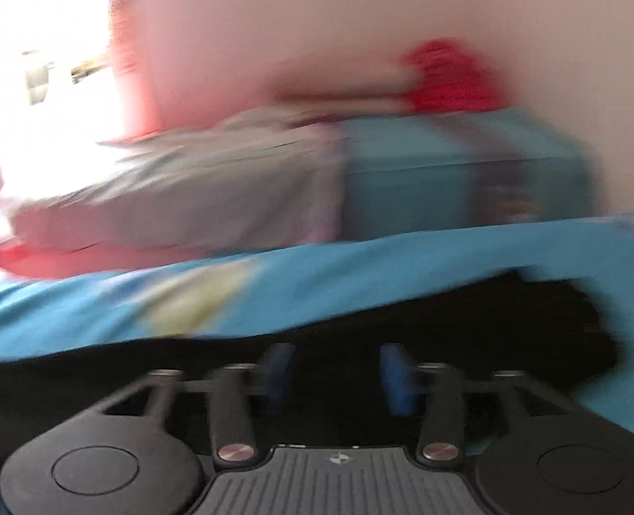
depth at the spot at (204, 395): 78 mm
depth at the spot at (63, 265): 756 mm
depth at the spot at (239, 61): 1094 mm
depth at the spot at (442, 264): 298 mm
